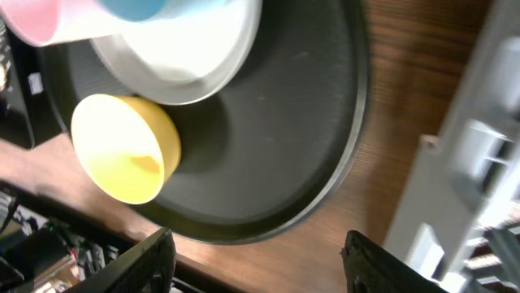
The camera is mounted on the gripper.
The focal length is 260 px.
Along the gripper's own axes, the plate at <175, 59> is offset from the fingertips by 82 mm to the left, 41 mm up and 198 mm forward.
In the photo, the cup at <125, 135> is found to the left of the gripper.
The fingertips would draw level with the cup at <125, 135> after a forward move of 222 mm.
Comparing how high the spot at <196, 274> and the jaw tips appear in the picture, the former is lower.
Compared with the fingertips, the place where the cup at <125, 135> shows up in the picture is higher.
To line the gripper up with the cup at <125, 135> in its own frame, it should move 162 mm to the left and 50 mm down.
